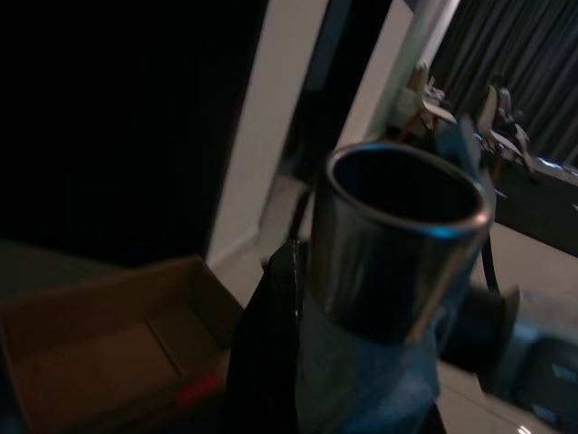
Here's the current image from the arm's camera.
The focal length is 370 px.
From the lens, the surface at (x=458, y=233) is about 8.8 cm away.
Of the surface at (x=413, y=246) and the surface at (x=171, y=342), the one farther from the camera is the surface at (x=171, y=342).
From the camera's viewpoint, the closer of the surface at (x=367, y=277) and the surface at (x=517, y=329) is the surface at (x=367, y=277).
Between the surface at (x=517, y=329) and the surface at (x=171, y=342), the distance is 77.2 cm.
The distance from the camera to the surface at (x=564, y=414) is 16.9 cm.
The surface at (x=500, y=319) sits 19.0 cm from the camera.
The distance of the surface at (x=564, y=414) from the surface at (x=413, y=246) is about 15.5 cm.
